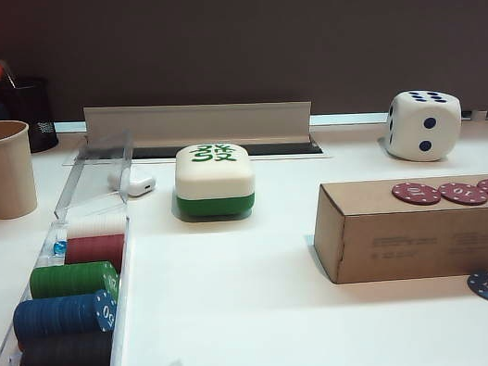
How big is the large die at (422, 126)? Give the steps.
Actual span ≈ 10.0 cm
Endpoints: (420, 160), (426, 91)
Span in pixels = sqrt((426 - 420)^2 + (160 - 91)^2) = 69 px
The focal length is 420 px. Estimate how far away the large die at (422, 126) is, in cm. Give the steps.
Depth = focal length * actual span / span in pixels = 420 * 10.0 / 69 = 60.9 cm
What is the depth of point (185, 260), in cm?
40.4
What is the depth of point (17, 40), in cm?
66.6
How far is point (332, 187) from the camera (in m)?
0.382
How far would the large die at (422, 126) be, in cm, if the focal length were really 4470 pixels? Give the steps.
Depth = focal length * actual span / span in pixels = 4470 * 10.0 / 69 = 647.8 cm
